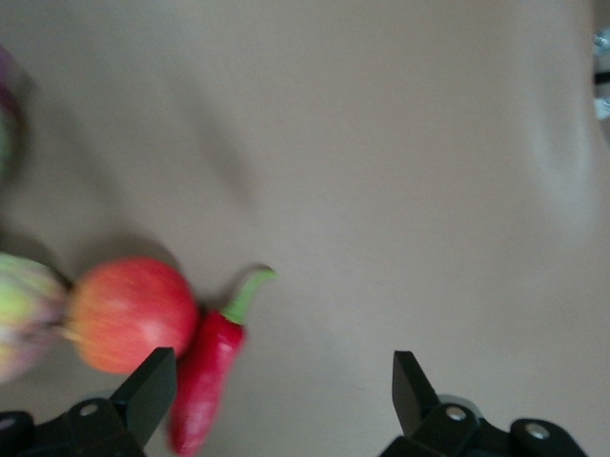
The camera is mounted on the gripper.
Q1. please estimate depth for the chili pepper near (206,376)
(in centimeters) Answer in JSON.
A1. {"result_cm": 27.2}

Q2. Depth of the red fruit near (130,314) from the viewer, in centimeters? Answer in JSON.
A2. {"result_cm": 22.2}

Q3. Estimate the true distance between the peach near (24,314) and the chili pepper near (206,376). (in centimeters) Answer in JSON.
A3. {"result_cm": 12.3}

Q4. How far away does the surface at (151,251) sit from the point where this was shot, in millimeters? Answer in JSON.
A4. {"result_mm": 279}

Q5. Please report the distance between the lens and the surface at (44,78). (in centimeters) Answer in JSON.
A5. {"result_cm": 23.8}

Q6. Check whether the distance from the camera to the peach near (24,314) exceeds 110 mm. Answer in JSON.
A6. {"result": true}

